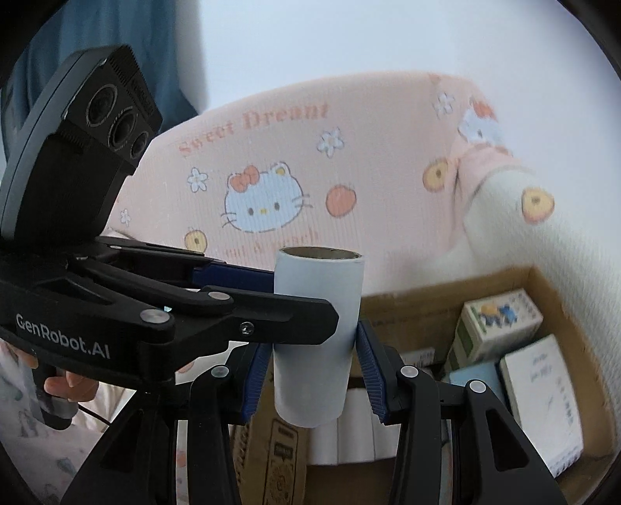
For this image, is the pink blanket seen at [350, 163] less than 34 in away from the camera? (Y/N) Y
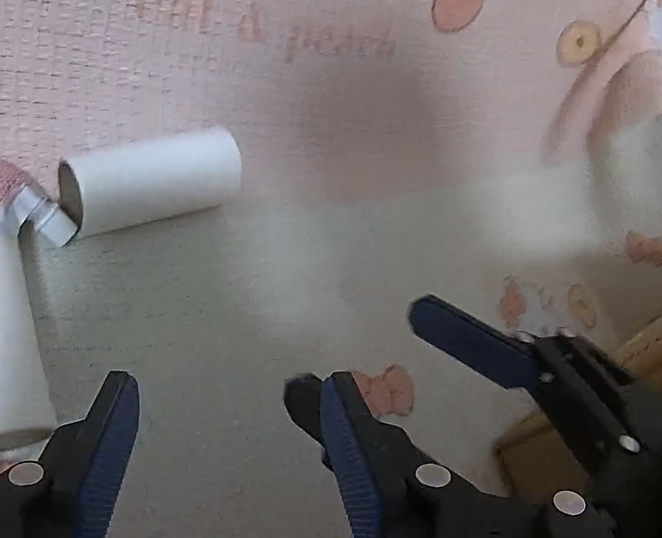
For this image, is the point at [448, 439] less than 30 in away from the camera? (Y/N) Y
